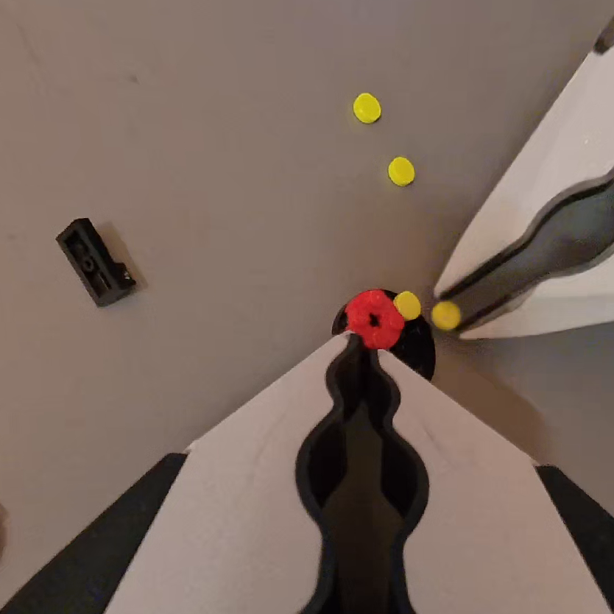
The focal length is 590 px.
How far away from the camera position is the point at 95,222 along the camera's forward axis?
13.9 cm

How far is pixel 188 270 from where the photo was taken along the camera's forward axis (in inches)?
5.70

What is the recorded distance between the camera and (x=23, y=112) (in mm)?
140

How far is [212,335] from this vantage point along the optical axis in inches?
5.59

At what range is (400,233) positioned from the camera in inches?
7.01

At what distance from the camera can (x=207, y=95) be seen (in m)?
0.163

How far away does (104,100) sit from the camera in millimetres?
150

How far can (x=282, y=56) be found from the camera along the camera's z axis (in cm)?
17.8

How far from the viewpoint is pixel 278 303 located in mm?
152
